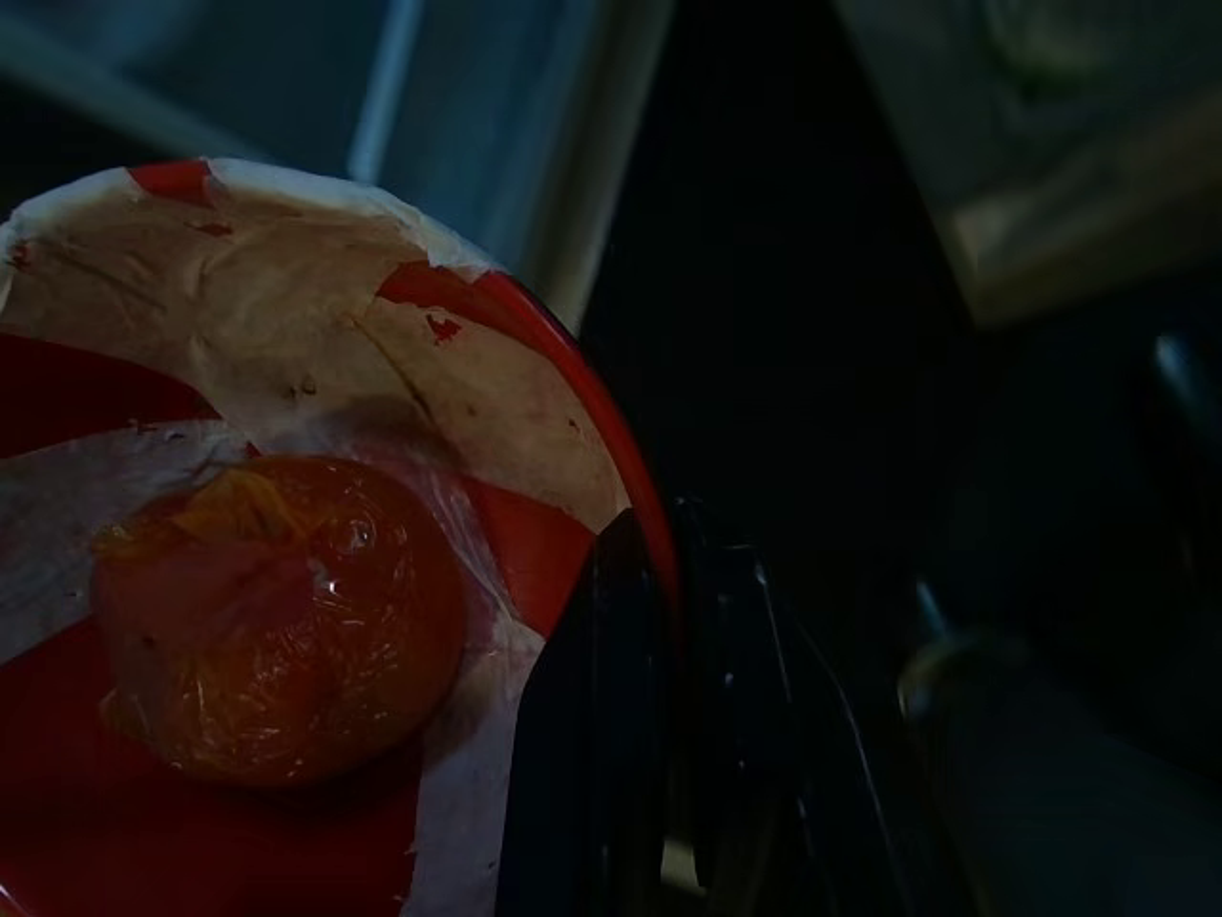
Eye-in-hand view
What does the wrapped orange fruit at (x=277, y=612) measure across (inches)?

I'd estimate 2.3 in.

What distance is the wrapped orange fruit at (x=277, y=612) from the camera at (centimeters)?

That's 11.9 cm.

